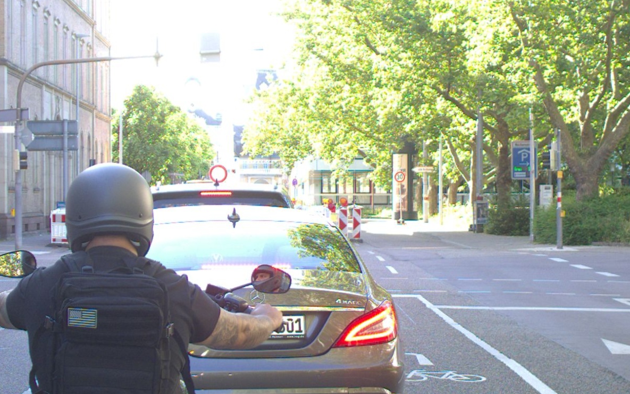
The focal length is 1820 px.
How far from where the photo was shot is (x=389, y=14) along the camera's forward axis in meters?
75.5

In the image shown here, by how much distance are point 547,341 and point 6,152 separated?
4254 cm

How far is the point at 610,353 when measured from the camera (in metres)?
17.9

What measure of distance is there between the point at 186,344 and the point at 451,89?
71.1m

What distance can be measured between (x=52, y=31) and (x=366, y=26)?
46.8ft

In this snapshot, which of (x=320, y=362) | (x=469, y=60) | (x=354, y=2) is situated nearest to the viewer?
(x=320, y=362)

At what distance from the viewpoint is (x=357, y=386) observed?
964 cm

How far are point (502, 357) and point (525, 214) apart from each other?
2159 inches

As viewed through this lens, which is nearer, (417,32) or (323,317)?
(323,317)

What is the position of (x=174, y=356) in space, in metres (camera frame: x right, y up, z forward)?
(-0.38, -0.43, 4.90)

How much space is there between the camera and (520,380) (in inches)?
592

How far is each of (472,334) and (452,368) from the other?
4.11 meters

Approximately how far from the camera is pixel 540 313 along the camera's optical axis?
2382 cm

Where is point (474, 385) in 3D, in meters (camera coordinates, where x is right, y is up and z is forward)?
(1.27, -1.49, 14.54)

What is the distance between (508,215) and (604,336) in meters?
51.6

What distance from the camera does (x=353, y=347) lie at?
941cm

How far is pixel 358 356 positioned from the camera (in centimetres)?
972

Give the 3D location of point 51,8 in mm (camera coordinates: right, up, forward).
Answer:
(-10059, 7131, 69560)

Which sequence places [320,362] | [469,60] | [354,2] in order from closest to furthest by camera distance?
[320,362]
[469,60]
[354,2]

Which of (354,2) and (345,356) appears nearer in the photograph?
(345,356)

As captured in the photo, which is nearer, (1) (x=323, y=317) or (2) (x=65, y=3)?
(1) (x=323, y=317)

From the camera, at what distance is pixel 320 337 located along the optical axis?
962cm

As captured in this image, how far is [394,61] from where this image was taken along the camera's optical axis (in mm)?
75592
